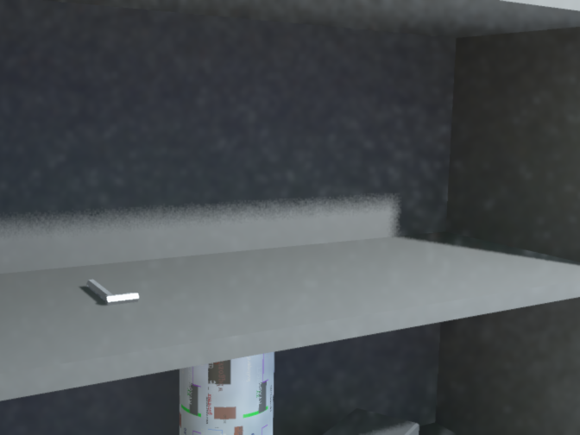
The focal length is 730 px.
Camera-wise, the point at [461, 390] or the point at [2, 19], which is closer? Closer: the point at [2, 19]
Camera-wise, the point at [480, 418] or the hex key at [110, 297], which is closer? Closer: the hex key at [110, 297]
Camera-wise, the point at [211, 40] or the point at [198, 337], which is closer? Closer: the point at [198, 337]
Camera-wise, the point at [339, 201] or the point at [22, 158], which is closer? Closer: the point at [22, 158]
